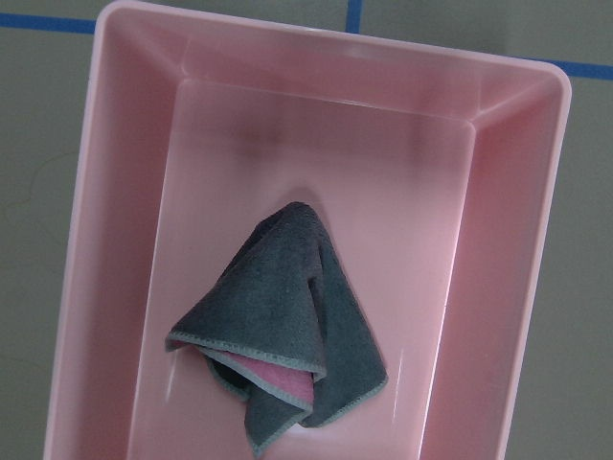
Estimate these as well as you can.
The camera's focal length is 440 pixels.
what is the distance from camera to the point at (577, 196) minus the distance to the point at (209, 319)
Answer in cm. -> 4.4 cm
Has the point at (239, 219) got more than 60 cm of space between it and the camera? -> No
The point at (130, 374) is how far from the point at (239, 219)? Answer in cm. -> 14.0 cm
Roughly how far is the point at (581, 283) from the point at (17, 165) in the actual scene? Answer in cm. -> 43.6 cm
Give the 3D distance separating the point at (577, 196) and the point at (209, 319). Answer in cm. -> 28.0 cm
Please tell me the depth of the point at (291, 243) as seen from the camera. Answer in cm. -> 29.5 cm
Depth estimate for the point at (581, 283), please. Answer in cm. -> 33.3 cm
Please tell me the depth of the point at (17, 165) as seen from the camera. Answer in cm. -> 33.5 cm
